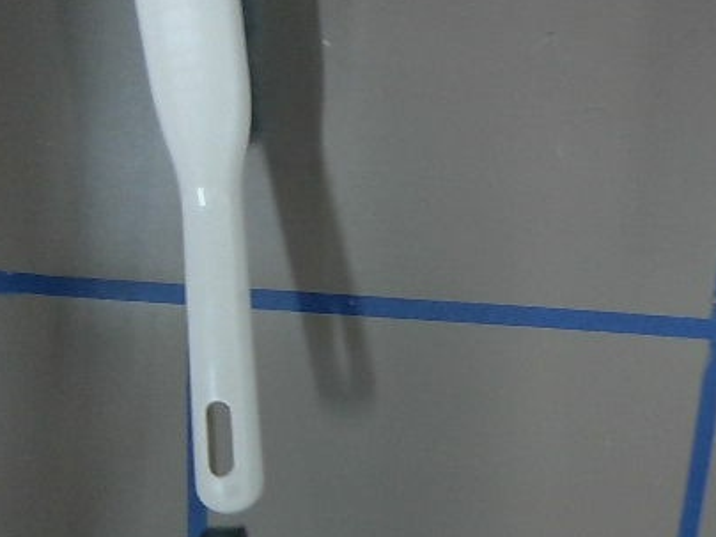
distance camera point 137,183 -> 38.1 centimetres, roughly.
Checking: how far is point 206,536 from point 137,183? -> Straight line: 26.3 centimetres.
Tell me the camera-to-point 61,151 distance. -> That's 38.1 centimetres.
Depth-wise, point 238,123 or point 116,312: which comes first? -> Closer: point 238,123
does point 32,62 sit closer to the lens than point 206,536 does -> no
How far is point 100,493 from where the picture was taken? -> Depth: 42.4 centimetres.
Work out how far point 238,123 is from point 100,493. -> Just about 21.4 centimetres.
